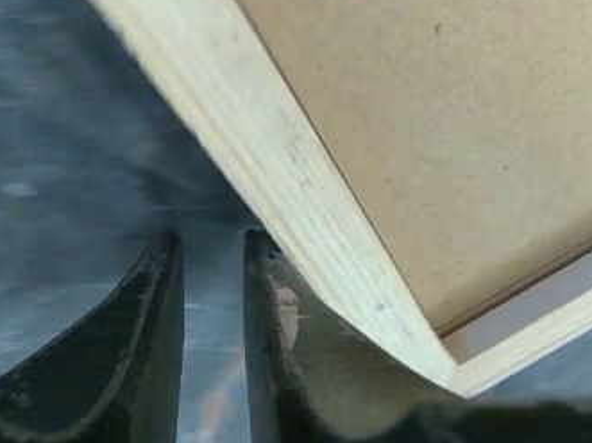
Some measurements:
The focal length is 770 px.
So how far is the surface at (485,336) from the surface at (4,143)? They're about 12.1 centimetres apart.
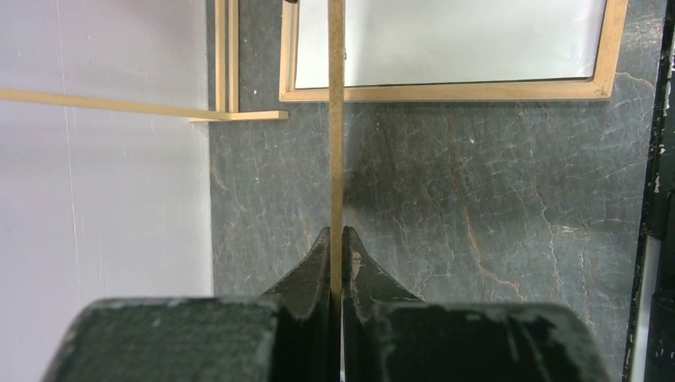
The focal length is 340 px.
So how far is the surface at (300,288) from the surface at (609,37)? They're about 38.0 centimetres apart.
